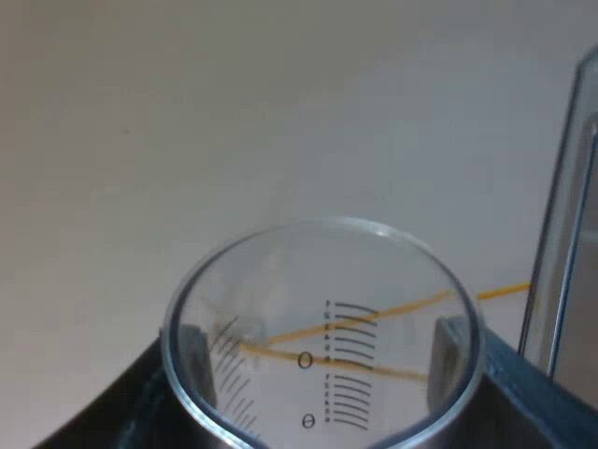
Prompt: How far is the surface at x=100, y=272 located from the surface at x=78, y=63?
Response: roughly 12.0 inches

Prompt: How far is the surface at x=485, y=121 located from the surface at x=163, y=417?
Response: roughly 39.1 inches

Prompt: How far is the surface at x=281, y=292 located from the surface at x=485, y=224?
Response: roughly 37.2 inches

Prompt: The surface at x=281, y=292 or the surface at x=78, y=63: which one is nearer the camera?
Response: the surface at x=281, y=292

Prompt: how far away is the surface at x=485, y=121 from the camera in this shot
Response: roughly 39.1 inches

